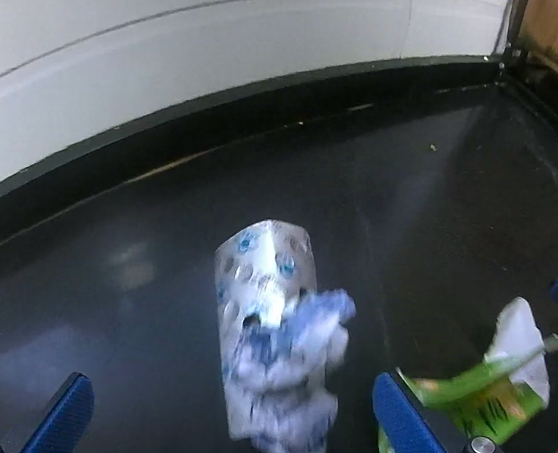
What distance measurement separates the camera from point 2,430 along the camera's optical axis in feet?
0.414

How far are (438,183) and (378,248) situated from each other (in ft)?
0.322

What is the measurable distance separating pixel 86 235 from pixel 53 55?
0.414 ft

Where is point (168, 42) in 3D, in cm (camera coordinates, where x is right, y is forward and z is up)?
(-6.9, 20.7, 12.8)

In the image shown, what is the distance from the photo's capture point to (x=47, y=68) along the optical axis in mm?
169

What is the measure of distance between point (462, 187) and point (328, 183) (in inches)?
4.77

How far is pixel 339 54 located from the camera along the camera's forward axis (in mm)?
292

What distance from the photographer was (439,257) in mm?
223

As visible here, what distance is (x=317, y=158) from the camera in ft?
0.904

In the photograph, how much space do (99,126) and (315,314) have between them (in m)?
0.202

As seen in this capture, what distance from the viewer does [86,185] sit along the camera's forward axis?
0.229 m

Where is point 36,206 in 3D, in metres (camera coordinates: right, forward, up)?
(-0.175, 0.213, 0.021)

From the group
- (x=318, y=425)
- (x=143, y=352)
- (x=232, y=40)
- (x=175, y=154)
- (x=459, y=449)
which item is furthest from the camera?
(x=175, y=154)

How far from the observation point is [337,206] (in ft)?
0.800

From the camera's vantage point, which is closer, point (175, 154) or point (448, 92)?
point (175, 154)

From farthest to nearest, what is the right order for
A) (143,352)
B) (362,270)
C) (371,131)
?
(371,131) > (362,270) > (143,352)

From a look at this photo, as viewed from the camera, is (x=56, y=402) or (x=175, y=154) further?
(x=175, y=154)

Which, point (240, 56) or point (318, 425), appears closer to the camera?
point (318, 425)

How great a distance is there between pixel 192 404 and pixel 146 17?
232mm

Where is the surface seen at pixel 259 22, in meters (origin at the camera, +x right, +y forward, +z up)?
(-0.009, 0.232, 0.154)

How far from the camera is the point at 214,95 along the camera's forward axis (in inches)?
10.04

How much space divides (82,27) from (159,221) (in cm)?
14.2

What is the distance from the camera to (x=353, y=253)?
219mm
